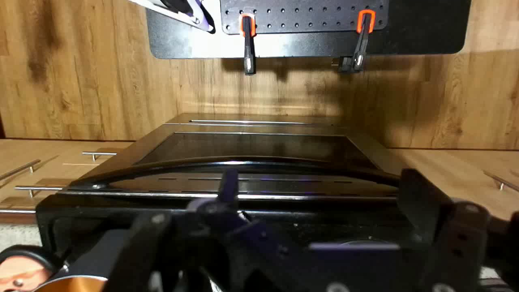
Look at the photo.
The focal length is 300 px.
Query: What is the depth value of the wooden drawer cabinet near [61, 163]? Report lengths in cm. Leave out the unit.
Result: 104.6
